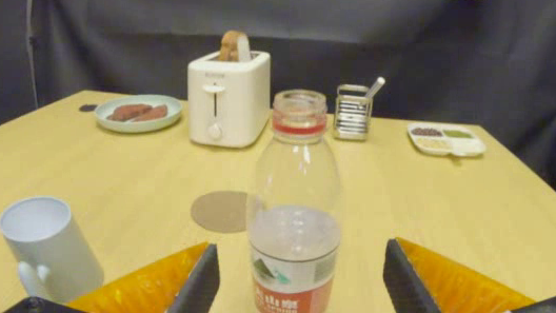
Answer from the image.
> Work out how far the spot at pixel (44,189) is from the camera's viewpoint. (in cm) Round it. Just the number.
46
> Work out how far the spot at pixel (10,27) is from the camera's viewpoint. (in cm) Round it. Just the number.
85
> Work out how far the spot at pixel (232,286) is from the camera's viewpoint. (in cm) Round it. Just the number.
32
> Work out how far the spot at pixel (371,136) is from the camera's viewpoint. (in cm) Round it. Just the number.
70
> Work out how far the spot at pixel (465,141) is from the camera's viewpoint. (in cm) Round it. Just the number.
64
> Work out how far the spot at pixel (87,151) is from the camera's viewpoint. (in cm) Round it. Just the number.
57
